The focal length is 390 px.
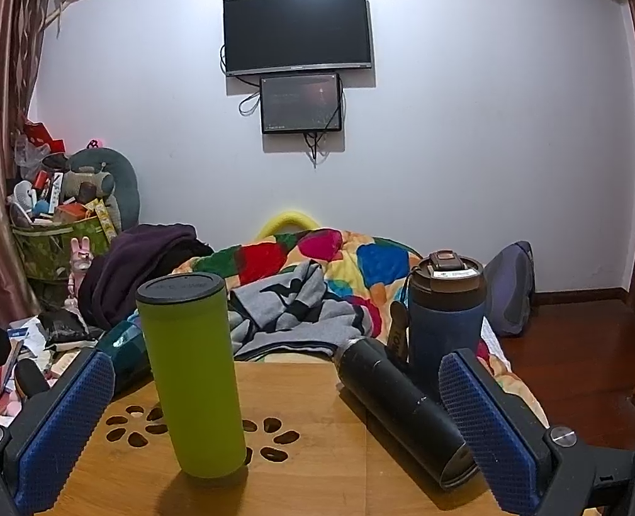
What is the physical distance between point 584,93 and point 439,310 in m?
2.258

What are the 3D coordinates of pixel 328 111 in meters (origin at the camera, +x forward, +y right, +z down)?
(1.839, 0.064, -0.723)

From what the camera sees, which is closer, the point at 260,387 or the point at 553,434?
the point at 553,434

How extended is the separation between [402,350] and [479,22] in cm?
202.8

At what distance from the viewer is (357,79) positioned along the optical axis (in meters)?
1.844

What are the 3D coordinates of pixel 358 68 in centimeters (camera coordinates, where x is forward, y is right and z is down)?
(178.5, 22.5, -94.6)

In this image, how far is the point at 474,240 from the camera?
204.1cm

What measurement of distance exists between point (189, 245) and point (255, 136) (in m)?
0.960

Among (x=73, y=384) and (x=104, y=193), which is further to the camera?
(x=104, y=193)

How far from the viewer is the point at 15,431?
0.063m

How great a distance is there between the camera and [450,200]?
1.990m

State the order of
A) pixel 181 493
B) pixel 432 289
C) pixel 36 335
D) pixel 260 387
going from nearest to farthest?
pixel 181 493 < pixel 432 289 < pixel 260 387 < pixel 36 335

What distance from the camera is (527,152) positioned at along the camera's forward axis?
1.877m

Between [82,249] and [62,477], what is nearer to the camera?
[62,477]

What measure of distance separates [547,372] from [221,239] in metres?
1.840

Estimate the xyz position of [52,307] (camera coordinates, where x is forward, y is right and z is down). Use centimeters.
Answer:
(182.5, -149.0, 29.6)

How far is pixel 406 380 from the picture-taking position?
1.149 ft

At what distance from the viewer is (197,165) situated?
202.4 centimetres

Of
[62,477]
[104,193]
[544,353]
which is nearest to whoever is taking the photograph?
[62,477]

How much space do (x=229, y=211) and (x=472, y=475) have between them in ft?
6.453

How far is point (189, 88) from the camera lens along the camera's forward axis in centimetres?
190.1

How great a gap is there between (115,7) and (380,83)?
165.7 cm

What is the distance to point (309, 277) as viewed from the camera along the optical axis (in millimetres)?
949
